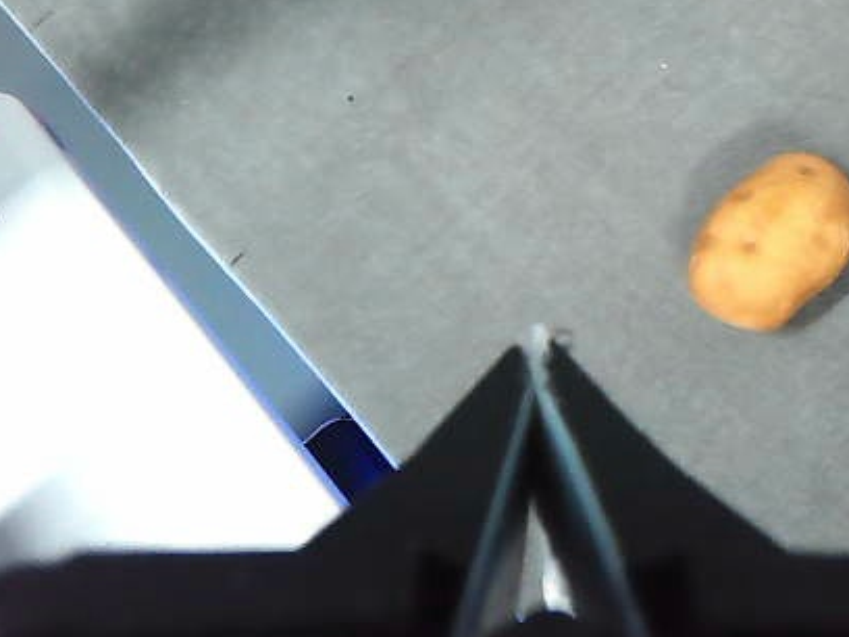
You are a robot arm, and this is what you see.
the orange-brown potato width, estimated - 6.2 centimeters
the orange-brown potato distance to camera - 41.7 centimeters
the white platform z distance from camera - 50.5 centimeters
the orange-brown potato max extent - 9.1 centimeters
